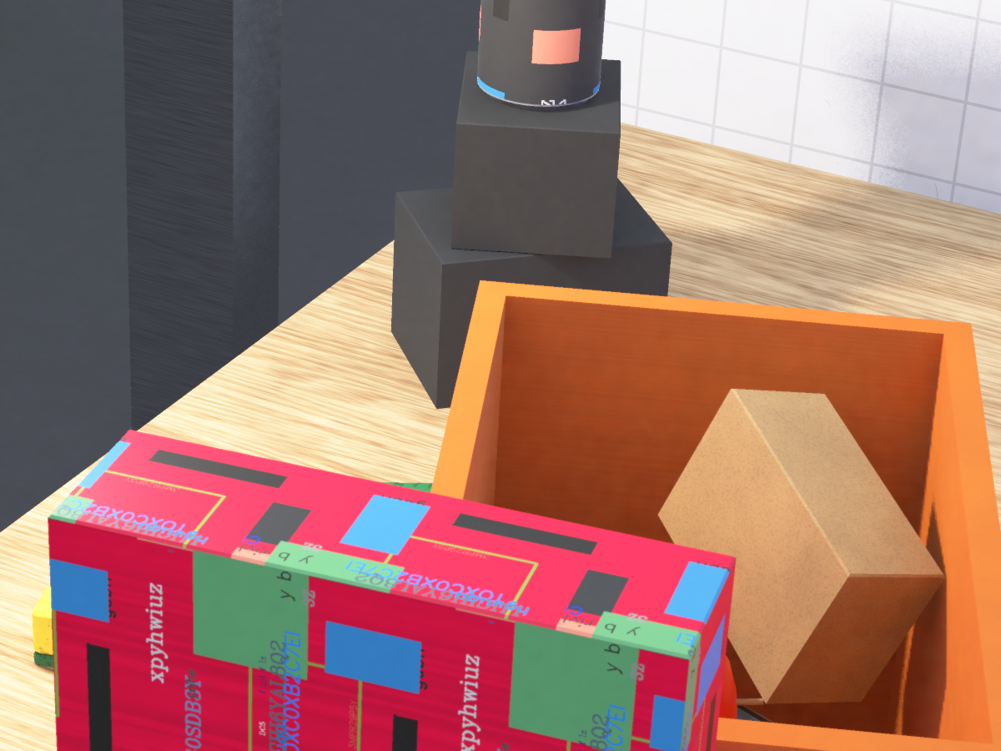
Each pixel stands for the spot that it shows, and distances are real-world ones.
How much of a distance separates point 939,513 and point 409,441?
443 mm

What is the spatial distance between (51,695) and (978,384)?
0.443 m

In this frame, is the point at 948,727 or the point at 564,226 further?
the point at 564,226

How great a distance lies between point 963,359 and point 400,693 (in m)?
0.384

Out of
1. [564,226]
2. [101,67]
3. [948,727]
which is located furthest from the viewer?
[101,67]

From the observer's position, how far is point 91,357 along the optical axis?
278.7 centimetres

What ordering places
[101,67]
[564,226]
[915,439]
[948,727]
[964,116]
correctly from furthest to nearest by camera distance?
[101,67] > [964,116] > [564,226] > [915,439] > [948,727]

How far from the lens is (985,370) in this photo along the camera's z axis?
1.488 metres

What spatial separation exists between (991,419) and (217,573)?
803 millimetres

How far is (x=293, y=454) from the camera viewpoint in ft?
4.482

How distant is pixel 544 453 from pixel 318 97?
2.420 meters

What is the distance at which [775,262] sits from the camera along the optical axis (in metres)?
1.600

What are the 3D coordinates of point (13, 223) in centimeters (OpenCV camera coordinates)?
(-57.6, -18.0, 307.0)

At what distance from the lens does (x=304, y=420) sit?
1399 millimetres

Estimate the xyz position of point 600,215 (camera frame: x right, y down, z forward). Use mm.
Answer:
(53, -85, 1375)

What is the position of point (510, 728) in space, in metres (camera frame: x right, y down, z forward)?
(0.003, 0.096, 0.708)

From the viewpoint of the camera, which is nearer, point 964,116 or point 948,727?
point 948,727

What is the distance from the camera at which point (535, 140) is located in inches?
53.41

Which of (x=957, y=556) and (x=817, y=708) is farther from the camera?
(x=817, y=708)

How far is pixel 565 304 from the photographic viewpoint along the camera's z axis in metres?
1.050

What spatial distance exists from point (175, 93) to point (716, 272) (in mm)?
834

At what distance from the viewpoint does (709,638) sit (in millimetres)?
706

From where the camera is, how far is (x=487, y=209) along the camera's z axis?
137.6cm
